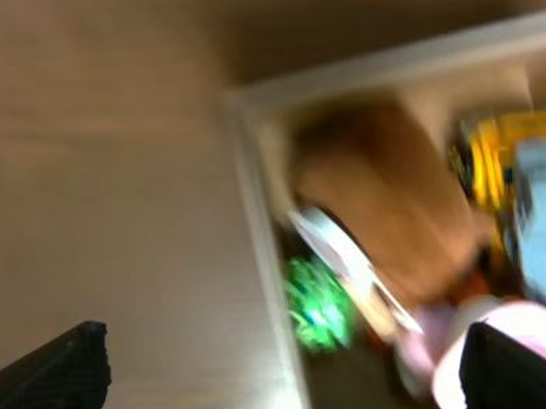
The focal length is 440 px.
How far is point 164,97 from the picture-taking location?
11.28 inches

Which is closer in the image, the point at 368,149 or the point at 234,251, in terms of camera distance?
the point at 368,149

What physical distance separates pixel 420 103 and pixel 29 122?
257 mm

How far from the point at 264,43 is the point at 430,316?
0.636 ft

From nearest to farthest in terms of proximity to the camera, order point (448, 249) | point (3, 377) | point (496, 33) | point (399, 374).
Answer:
point (3, 377), point (496, 33), point (448, 249), point (399, 374)

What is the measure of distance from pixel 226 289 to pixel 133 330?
67 millimetres

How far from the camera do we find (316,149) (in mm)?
215

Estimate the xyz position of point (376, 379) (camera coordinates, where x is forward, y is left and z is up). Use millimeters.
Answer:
(282, -66, -112)

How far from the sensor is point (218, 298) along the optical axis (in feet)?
0.94

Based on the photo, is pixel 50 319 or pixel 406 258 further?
pixel 50 319

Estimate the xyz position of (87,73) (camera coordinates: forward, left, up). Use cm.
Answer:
(28.8, 12.3, 8.7)

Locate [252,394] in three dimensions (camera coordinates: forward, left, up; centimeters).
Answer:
(28.8, 1.3, -12.4)

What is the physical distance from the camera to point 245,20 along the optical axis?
283mm

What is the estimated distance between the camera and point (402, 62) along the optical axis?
0.620 feet

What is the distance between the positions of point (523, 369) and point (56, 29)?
32.0cm

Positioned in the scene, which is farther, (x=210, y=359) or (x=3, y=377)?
(x=210, y=359)

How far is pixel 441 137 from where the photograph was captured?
276mm

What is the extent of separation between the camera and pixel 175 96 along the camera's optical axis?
0.29m

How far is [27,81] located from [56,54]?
2.6cm

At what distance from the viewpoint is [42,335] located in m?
0.29

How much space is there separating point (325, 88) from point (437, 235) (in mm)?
85

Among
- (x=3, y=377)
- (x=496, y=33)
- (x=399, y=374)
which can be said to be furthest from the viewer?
(x=399, y=374)

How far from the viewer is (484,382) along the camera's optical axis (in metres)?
0.08
